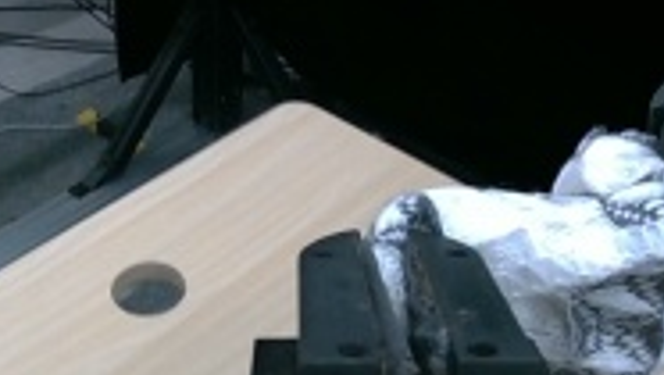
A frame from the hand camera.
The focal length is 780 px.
Prompt: how far past the spot at (655, 119) is the spot at (83, 266), depth-wise
No need to be exact.
Response: around 38 cm

Prompt: Check if the spot at (230, 333) is closer to camera than the spot at (248, 19).
Response: yes

Prompt: Depth order question: does the spot at (26, 66) come after the spot at (58, 326) going away from the camera?
Response: yes

Prompt: From this vantage point, how far off is the spot at (269, 316)? No need to be exact.
Response: around 51 cm

Prompt: Work out how far the spot at (58, 326) is from the spot at (26, 66). No need to be exact.
Response: around 148 cm

